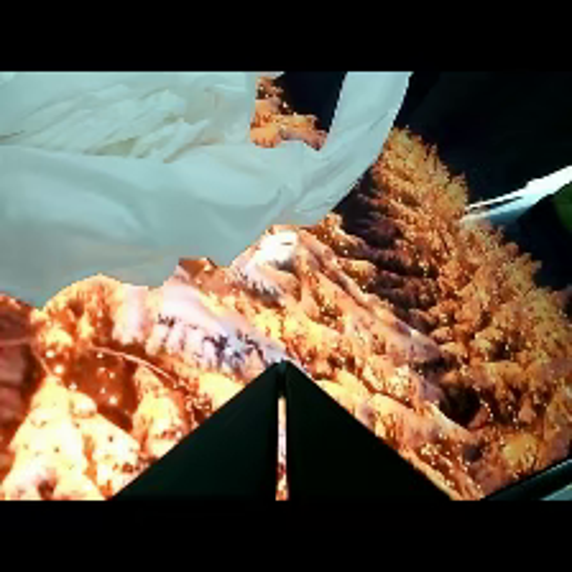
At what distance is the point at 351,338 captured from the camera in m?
0.655

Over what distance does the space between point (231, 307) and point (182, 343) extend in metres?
0.064

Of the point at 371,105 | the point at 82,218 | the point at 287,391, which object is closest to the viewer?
the point at 287,391

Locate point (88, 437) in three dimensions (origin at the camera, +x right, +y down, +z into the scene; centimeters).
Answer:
(-15.3, 12.2, 52.6)

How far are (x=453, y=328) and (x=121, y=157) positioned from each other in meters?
0.418

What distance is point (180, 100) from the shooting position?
550 mm

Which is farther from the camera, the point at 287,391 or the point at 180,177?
the point at 180,177

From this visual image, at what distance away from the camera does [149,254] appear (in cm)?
55.5

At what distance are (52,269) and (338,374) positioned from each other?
299 millimetres

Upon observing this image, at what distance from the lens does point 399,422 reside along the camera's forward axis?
641 mm

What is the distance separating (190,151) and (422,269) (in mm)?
318

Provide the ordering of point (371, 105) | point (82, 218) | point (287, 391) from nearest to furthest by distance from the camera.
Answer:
1. point (287, 391)
2. point (82, 218)
3. point (371, 105)

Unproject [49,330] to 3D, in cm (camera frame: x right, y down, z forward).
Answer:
(-19.3, 3.1, 54.6)

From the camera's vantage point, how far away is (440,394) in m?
0.671

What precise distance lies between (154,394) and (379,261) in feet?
0.989

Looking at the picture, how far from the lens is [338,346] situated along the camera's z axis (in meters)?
0.646

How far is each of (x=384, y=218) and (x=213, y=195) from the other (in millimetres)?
254

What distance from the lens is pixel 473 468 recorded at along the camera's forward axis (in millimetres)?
654

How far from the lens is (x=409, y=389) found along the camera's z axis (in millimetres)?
660

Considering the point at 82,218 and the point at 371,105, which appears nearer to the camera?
the point at 82,218

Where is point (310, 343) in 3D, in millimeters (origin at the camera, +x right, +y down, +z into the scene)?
(45, 49, 636)

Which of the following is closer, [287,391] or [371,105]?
[287,391]

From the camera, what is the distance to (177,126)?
55.0cm
